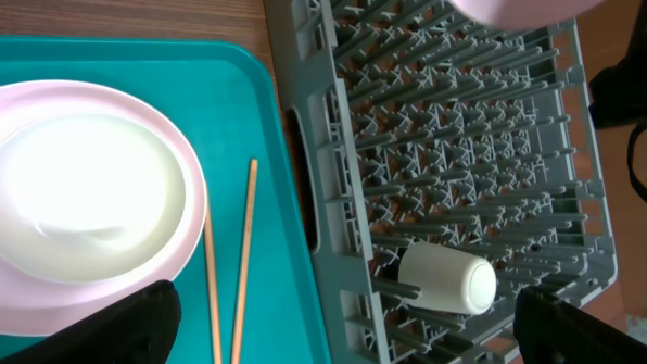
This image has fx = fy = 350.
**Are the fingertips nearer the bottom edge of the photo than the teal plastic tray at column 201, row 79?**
Yes.

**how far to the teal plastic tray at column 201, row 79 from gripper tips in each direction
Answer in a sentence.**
The move is 142 mm left, 5 mm up and 275 mm forward.

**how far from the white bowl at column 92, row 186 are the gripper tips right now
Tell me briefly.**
276 mm.

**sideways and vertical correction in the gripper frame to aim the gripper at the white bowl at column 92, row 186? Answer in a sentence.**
The sideways and vertical offset from the gripper's axis to the white bowl at column 92, row 186 is 204 mm left and 60 mm down.

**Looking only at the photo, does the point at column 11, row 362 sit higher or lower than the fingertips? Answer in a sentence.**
In the photo, the point at column 11, row 362 appears lower than the fingertips.

